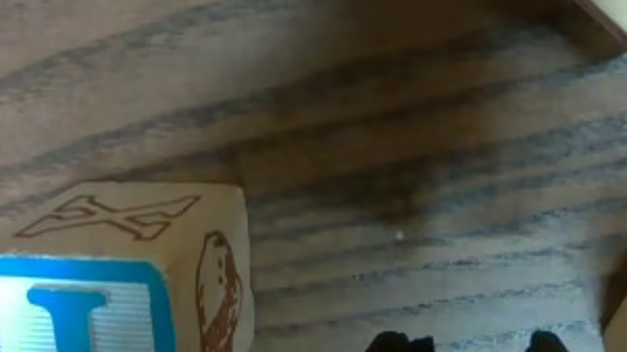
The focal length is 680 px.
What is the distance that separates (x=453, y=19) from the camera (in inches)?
4.09

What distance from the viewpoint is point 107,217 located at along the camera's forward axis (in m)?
0.109

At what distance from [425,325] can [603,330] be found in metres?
0.031

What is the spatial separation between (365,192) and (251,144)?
2.1 cm

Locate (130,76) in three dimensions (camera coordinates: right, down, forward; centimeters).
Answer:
(-3.0, -1.7, 12.3)

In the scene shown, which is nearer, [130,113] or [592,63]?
[592,63]

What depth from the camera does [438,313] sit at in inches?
4.74

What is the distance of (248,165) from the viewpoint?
0.393 feet

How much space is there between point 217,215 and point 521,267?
0.051 m

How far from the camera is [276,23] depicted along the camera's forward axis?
11.2cm

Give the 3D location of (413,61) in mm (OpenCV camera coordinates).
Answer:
(16, -18, 108)

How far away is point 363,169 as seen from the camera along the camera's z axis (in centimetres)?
11.5

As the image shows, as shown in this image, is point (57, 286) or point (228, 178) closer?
point (57, 286)

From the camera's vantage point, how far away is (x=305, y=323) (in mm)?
127

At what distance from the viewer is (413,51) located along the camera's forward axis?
107 millimetres

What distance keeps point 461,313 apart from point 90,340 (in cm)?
5.9

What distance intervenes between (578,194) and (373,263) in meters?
0.037

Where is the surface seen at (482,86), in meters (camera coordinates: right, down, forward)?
(0.027, -0.014, 0.106)

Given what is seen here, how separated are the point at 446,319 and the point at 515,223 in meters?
0.022

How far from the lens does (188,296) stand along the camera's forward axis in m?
0.100
